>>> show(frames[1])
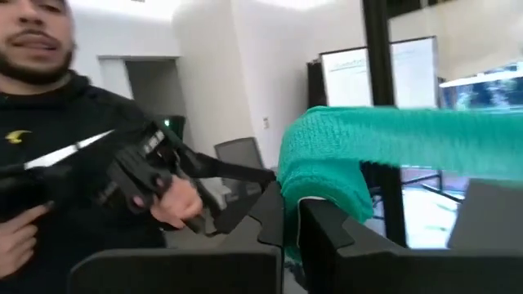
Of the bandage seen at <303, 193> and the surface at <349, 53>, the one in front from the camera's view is the bandage seen at <303, 193>.
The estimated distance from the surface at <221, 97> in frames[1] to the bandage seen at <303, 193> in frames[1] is 2.92 m.
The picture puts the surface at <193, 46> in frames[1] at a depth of 3.04 m.
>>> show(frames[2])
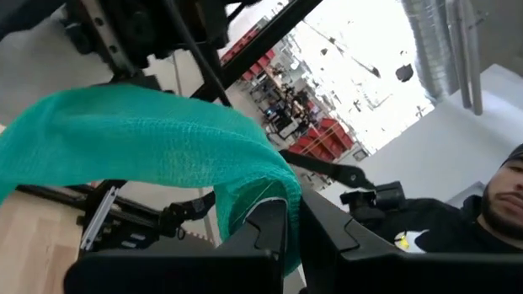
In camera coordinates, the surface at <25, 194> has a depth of 0.60 m.
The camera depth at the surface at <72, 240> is 0.62 m.
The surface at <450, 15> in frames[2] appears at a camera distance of 2.07 m.
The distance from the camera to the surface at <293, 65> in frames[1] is 3.05 m.
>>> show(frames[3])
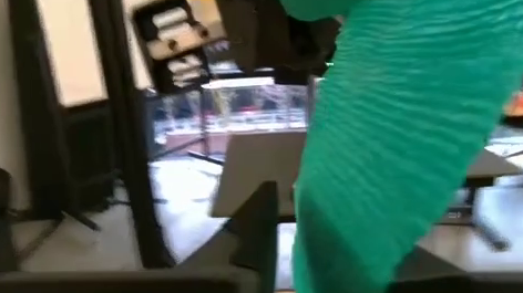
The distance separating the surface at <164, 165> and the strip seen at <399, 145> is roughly 3.62 m.
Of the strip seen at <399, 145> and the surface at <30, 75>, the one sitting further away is the surface at <30, 75>.
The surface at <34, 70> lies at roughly 2.40 m from the camera.
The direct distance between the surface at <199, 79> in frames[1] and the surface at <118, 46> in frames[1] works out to 0.89 m.
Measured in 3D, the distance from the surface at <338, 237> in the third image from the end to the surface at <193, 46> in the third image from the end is 3.32 m.
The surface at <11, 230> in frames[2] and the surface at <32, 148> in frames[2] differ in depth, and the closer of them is the surface at <32, 148> in frames[2].
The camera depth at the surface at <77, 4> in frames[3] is 2.38 m.
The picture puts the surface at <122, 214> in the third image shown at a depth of 2.70 m.
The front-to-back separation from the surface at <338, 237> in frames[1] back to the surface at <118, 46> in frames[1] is 2.65 m.
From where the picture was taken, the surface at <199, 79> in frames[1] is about 3.10 m away.
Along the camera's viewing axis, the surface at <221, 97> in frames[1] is 2.91 m out.
